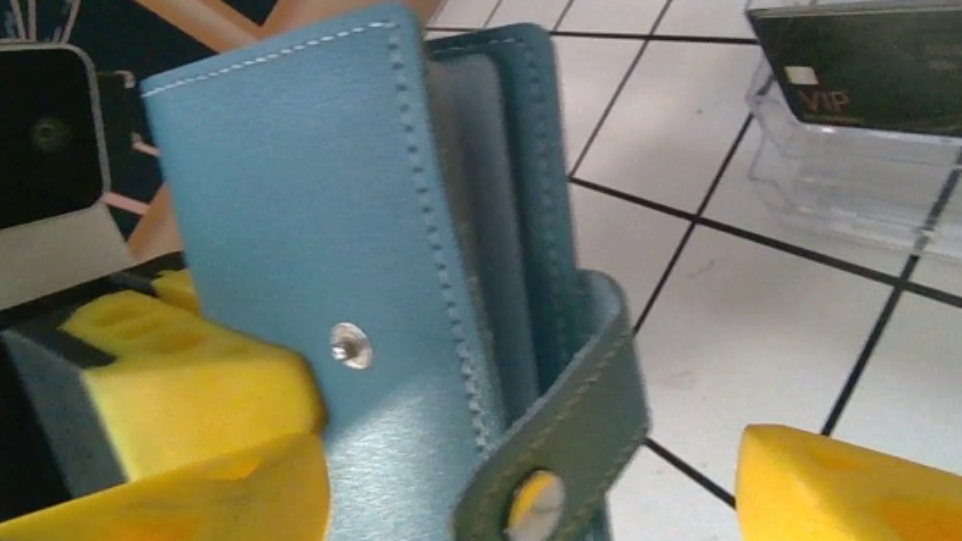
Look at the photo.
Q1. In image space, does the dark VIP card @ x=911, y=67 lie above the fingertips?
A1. Yes.

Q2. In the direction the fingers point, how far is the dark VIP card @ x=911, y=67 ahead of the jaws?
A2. 0.154 metres ahead.

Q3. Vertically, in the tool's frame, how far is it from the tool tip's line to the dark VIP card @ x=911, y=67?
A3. That's 0.014 metres up, gripper frame.

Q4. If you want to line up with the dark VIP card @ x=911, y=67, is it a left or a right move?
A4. From what I can see, right.

